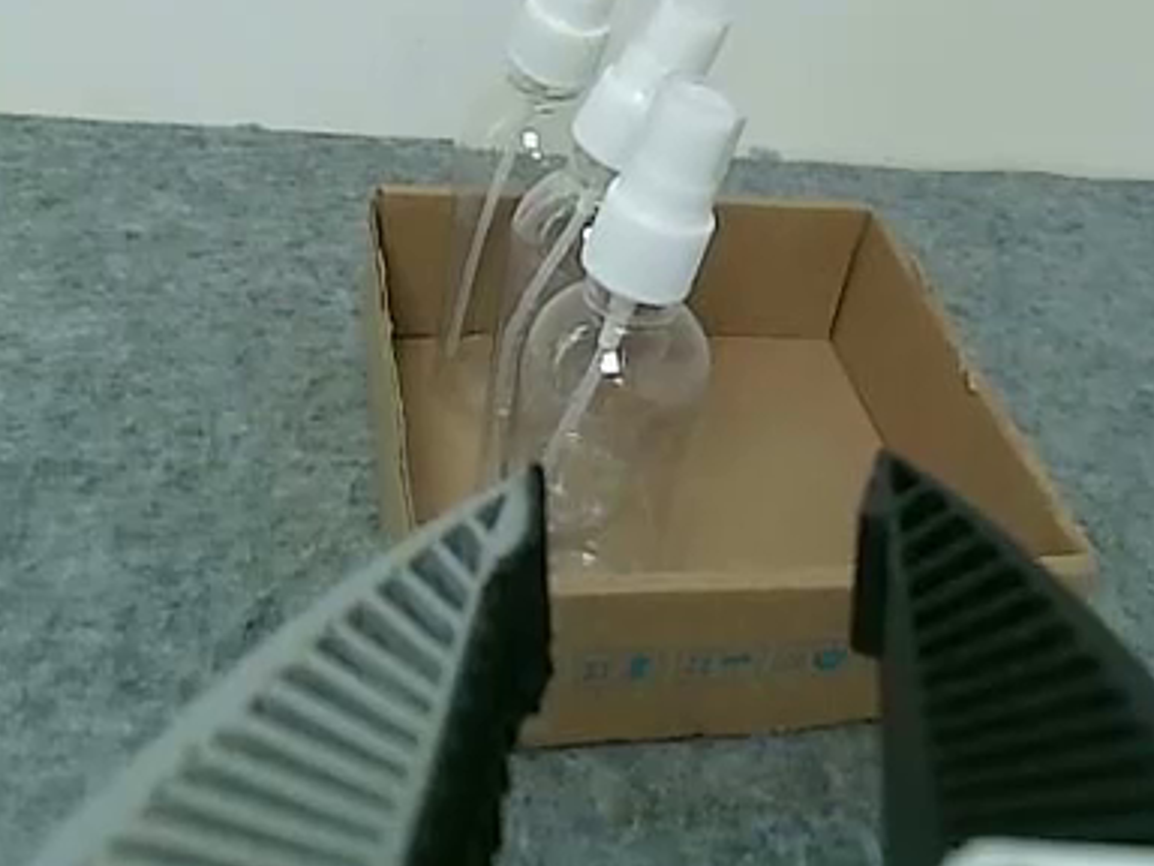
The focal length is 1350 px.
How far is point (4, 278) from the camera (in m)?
0.411
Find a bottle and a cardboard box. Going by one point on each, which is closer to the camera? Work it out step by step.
Bottle: pixel (614, 383), depth ≈ 28.6 cm
Cardboard box: pixel (833, 347), depth ≈ 45.6 cm
Compare the depths: 28.6 < 45.6
Closer to the camera: bottle
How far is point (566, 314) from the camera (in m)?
0.286
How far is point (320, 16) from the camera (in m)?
0.487
